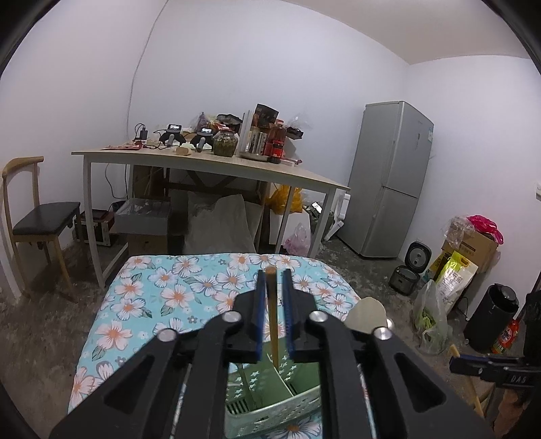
Question: Looking from the camera, how much further away is the surface at x=220, y=185 than the surface at x=176, y=270, in m?
Answer: About 1.23 m

Question: Find the distance between the surface at x=400, y=169 and the camera. I need it in m.
Answer: About 1.63 m

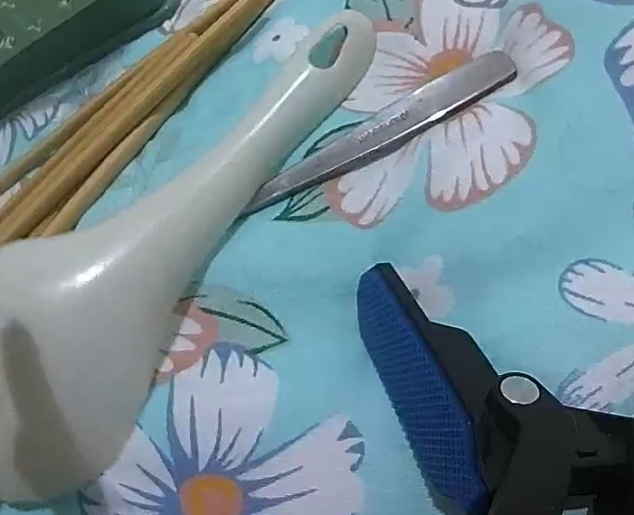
Question: Looking from the camera, how much further away is the surface at x=580, y=134 than the surface at x=518, y=386, in m?
Answer: About 0.02 m

Question: Find the distance between the surface at x=534, y=146 and the camera. I need it in m.
Answer: About 0.11 m

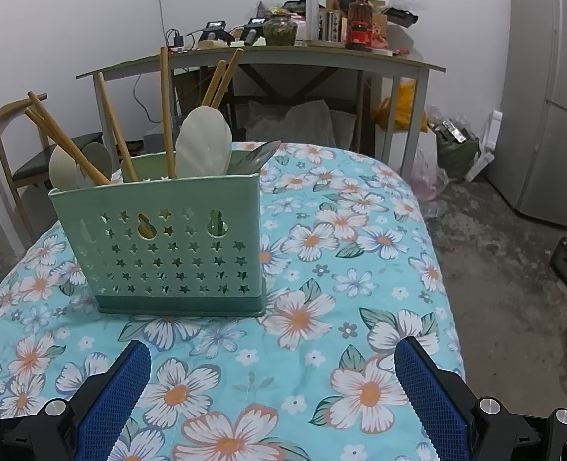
Question: Find the distance between the surface at x=279, y=404 and the camera. I need it in m.
Answer: About 0.20 m

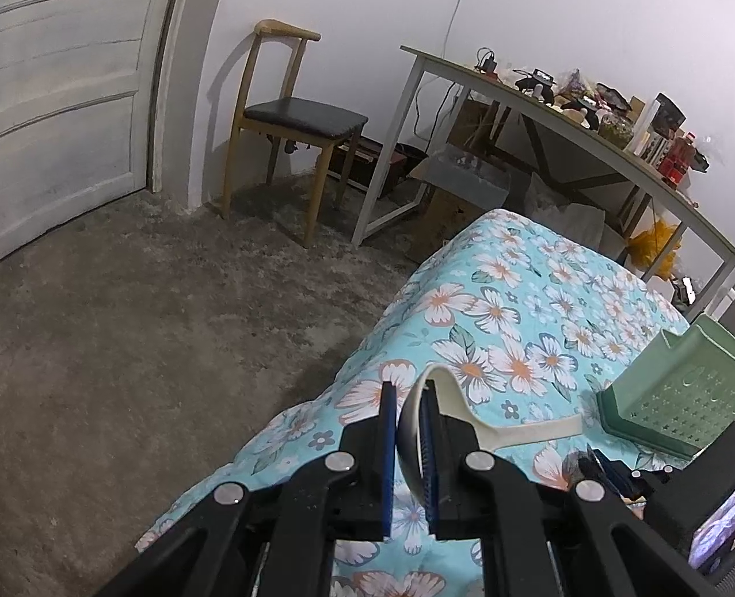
Question: Find the distance between the surface at x=258, y=140 and the camera. I need it in m.
Answer: About 1.26 m

